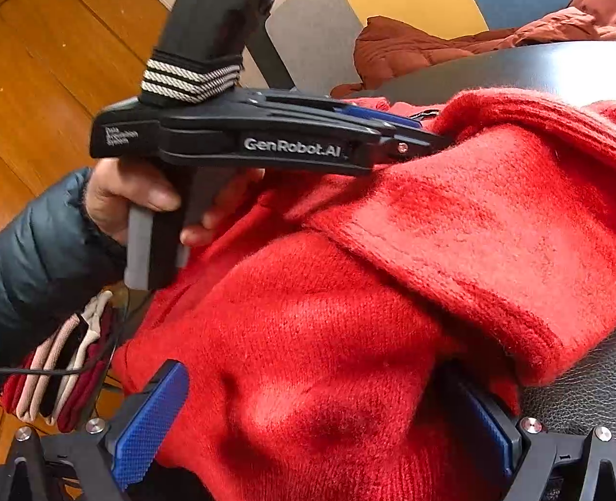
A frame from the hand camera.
The z-distance from the camera to the spot at (x=190, y=131) is 99 mm.
The z-distance from the camera to the spot at (x=249, y=66) is 1376 mm.
The z-distance from the camera to the spot at (x=314, y=43) is 902 mm.
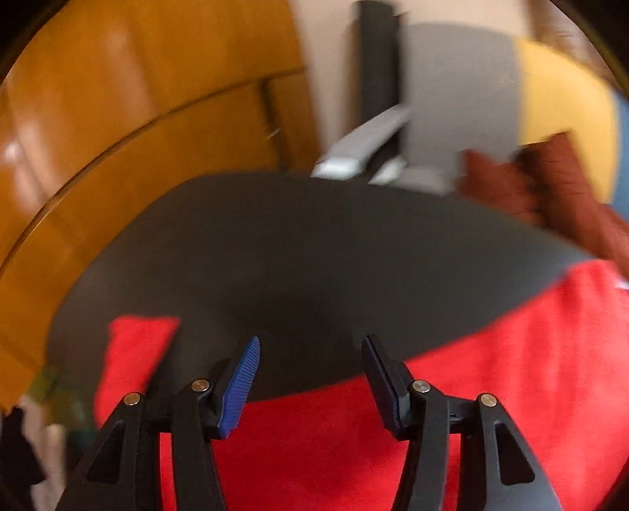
The z-distance from the camera to the spot at (x=390, y=264) is 197 mm.
The z-distance from the camera to the spot at (x=121, y=287) is 256 mm.
The z-distance from the camera to the spot at (x=240, y=349) is 102 mm.
